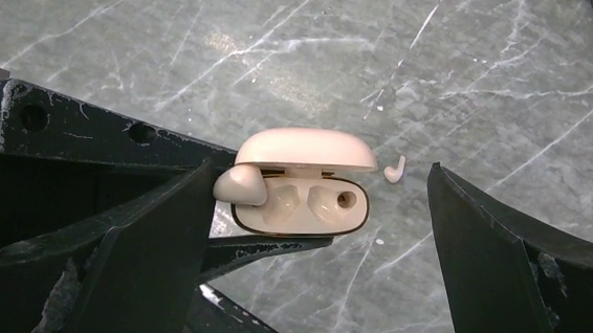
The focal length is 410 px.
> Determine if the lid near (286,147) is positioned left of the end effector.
Yes.
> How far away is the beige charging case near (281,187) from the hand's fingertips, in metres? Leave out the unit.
0.020
